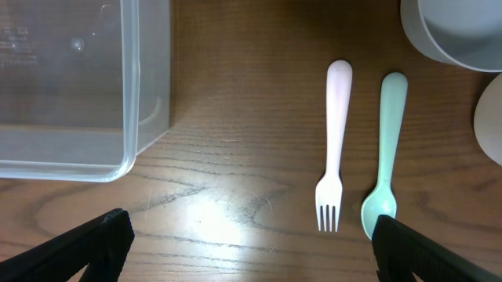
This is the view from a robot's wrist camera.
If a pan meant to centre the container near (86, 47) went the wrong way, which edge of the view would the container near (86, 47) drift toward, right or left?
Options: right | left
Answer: left
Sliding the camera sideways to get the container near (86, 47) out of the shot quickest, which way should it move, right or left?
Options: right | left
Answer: right
